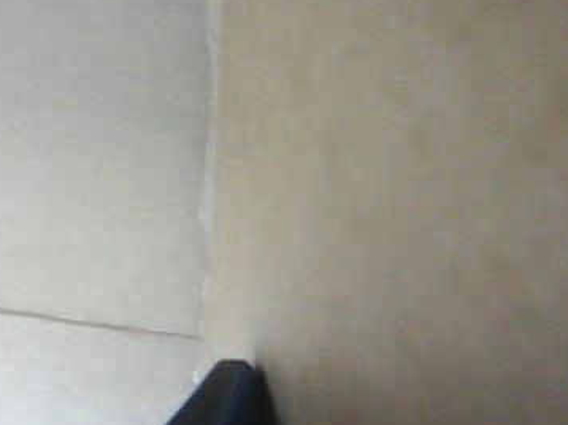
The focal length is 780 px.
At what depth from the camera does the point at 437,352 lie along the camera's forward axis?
2.46 inches

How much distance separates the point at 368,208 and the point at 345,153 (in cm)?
1.0

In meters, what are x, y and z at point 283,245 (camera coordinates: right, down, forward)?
(0.000, 0.005, 0.113)

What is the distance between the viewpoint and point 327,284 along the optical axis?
90mm

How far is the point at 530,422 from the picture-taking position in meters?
0.049

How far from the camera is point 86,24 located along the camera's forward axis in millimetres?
251

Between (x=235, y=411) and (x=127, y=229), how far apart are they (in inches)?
5.86

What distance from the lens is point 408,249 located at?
68mm

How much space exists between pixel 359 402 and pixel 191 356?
145mm

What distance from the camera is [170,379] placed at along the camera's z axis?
0.715ft

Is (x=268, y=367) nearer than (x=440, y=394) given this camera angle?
No

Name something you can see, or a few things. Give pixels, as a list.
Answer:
- wall [538, 262]

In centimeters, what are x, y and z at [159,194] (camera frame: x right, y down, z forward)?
(-3.8, -0.6, 24.4)

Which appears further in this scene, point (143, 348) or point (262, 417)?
point (143, 348)

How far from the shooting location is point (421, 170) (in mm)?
66

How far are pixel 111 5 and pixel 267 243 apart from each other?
150 millimetres

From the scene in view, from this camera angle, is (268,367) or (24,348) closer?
(268,367)

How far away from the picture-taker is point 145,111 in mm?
253
